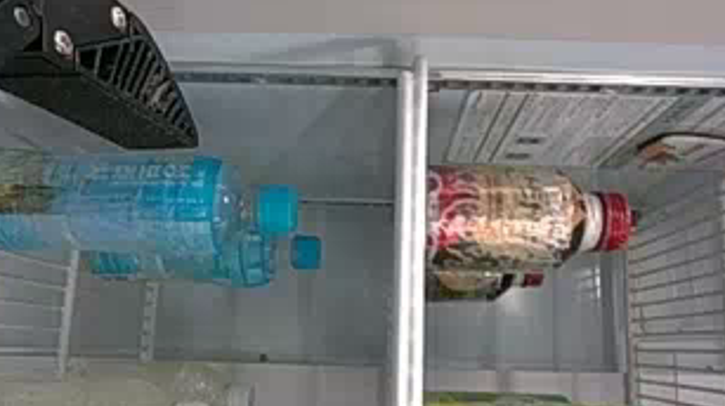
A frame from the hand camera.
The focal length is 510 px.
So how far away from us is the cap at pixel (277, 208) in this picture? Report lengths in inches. About 12.6 in from the camera.
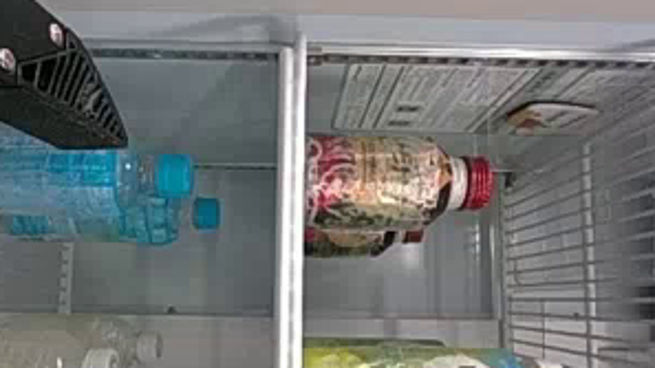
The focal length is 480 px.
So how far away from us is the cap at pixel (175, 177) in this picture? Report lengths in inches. About 13.0 in from the camera.
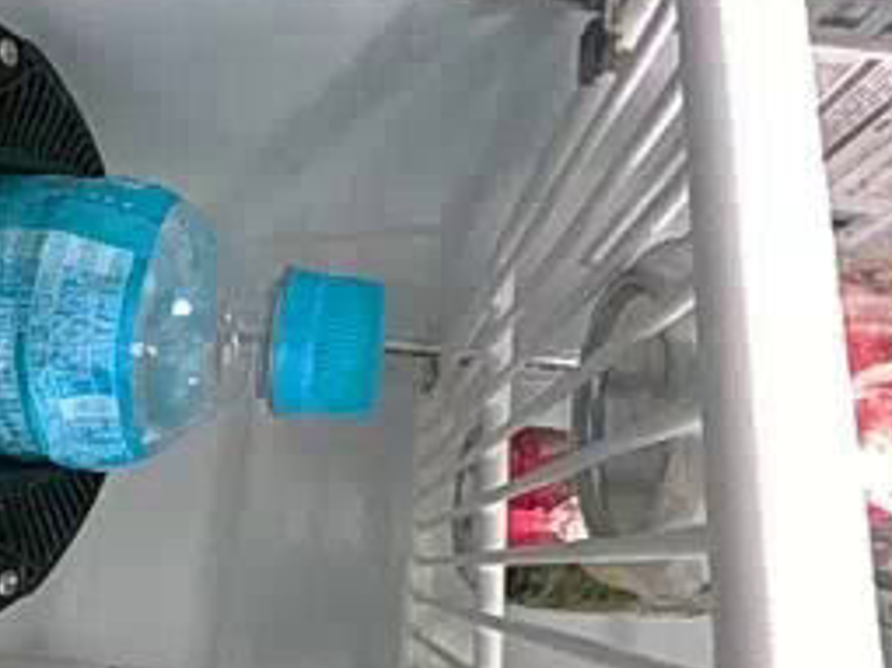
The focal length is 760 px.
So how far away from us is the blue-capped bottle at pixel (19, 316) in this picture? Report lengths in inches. About 5.7 in from the camera.
